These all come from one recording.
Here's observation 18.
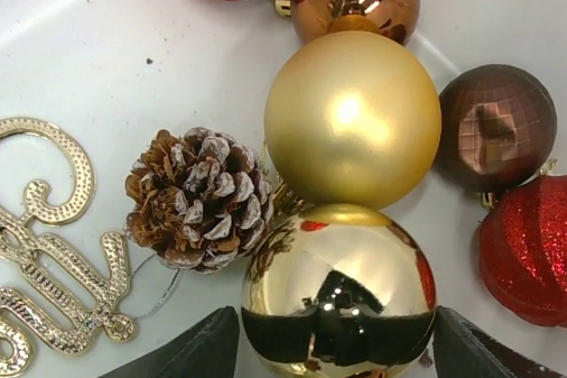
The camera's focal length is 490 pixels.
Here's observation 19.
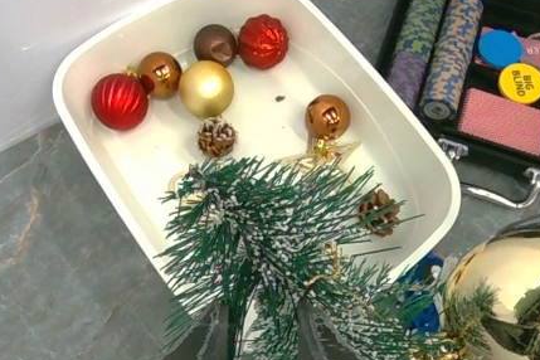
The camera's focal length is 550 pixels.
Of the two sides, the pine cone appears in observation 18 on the left.
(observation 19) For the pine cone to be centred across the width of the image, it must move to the left.
